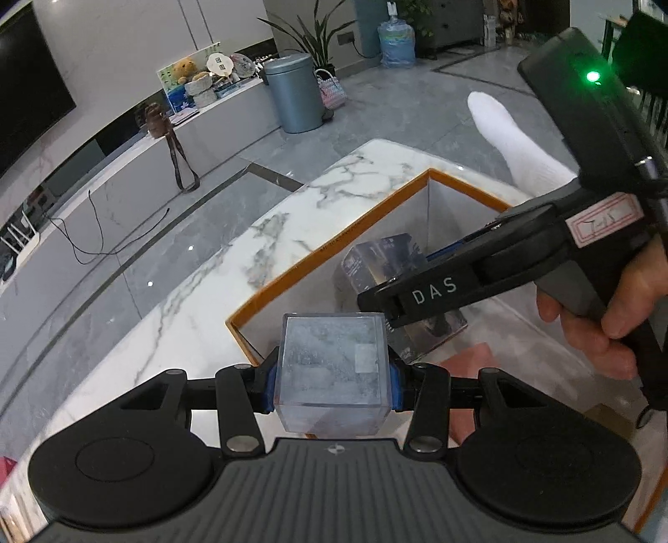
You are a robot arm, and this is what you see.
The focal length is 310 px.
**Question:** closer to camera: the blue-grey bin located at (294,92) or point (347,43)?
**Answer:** the blue-grey bin located at (294,92)

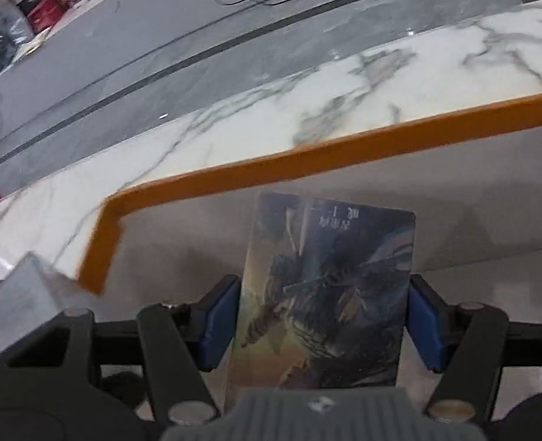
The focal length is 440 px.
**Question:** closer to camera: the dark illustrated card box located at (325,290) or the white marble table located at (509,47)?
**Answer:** the dark illustrated card box

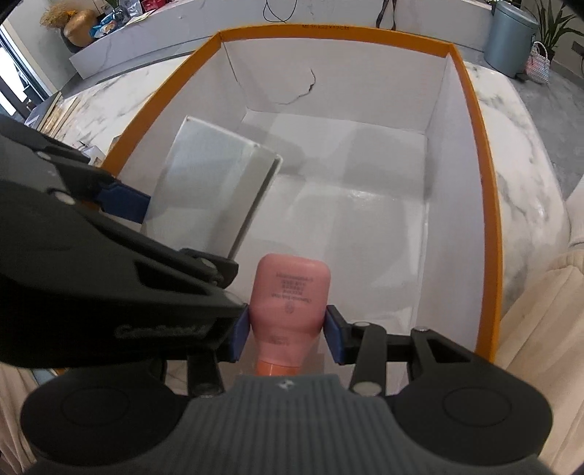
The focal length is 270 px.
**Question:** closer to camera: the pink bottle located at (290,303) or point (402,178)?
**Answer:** the pink bottle located at (290,303)

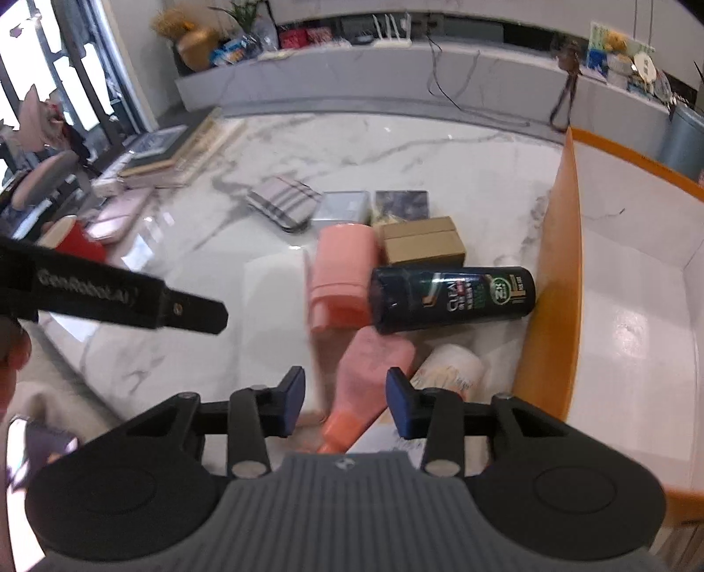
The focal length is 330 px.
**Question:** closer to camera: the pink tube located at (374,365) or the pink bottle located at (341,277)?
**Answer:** the pink tube

